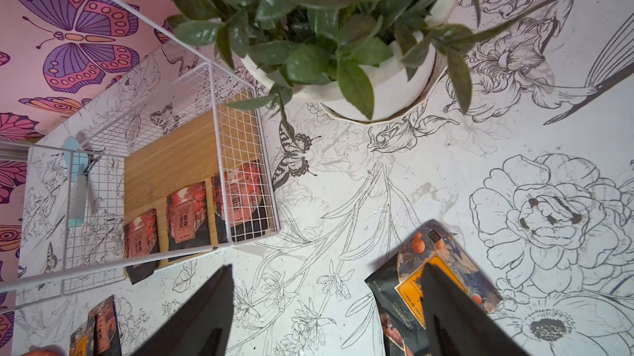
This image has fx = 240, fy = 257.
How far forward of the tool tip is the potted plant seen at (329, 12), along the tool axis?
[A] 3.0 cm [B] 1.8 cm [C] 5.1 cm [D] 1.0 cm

[C]

